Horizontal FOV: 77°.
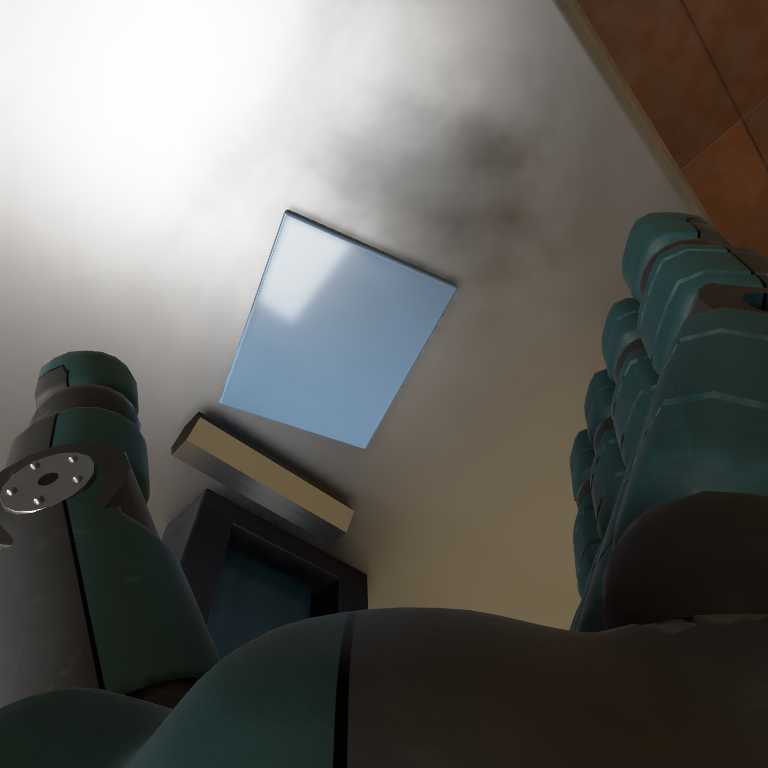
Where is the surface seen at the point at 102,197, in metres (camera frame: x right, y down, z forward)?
(-0.151, -0.100, 0.261)

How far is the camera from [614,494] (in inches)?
5.21

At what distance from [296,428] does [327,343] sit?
0.080 m

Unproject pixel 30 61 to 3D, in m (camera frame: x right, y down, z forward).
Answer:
(-0.165, -0.150, 0.226)

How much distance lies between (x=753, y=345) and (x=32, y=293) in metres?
0.344

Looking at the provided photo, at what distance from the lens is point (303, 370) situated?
319 millimetres

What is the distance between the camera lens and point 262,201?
26.6 cm

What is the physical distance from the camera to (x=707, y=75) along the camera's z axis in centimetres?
87.1

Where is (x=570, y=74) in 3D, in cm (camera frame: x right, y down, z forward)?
(9.2, -15.3, 24.0)

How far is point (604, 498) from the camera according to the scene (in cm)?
13.9

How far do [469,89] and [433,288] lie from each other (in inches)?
4.06

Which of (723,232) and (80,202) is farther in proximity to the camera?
(723,232)

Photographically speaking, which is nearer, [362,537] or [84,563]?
[84,563]

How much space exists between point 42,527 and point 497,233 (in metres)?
0.257

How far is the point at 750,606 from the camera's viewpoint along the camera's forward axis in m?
0.042

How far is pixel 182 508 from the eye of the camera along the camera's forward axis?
395 millimetres

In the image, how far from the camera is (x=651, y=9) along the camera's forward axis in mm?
813

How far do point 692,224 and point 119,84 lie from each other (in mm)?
255

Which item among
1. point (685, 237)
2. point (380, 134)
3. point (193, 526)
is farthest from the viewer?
point (193, 526)

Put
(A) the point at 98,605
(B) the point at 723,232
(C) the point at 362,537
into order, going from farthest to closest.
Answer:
(B) the point at 723,232 → (C) the point at 362,537 → (A) the point at 98,605

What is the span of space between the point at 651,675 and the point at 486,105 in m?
0.268

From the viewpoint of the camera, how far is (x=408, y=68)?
0.772 ft

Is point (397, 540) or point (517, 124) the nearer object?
point (517, 124)
